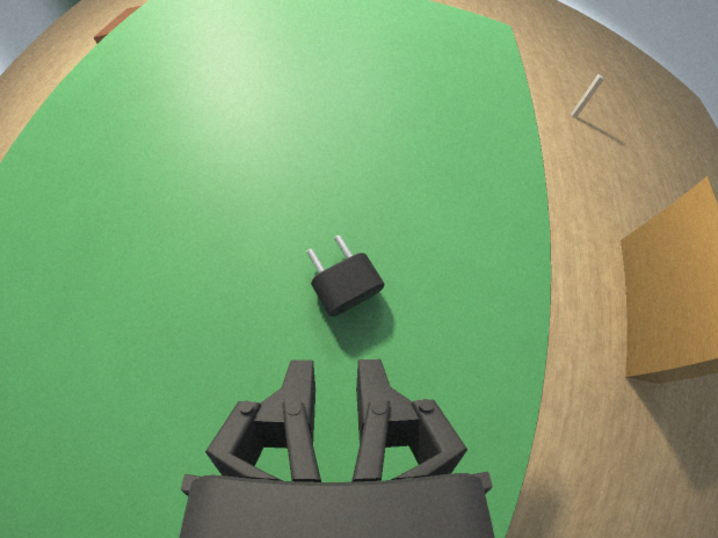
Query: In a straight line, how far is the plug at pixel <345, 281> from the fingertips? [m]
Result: 0.071
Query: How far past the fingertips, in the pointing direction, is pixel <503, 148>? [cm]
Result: 18.3
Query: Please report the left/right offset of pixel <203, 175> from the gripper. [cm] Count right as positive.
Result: -9.9
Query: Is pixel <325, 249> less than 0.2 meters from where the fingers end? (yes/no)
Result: yes
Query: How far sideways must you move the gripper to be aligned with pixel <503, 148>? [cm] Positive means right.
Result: +14.6
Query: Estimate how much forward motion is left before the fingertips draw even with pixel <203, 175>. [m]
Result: 0.152
